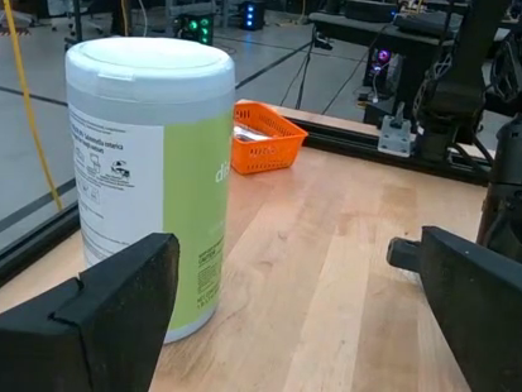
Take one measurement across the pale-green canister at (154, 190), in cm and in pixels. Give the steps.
Real size ≈ 9.9 cm
Edges: (77, 190), (226, 190)
Size in the image = 226 - 77 = 149 px
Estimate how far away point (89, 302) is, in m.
0.07
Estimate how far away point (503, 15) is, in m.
0.50
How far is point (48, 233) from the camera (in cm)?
40.1
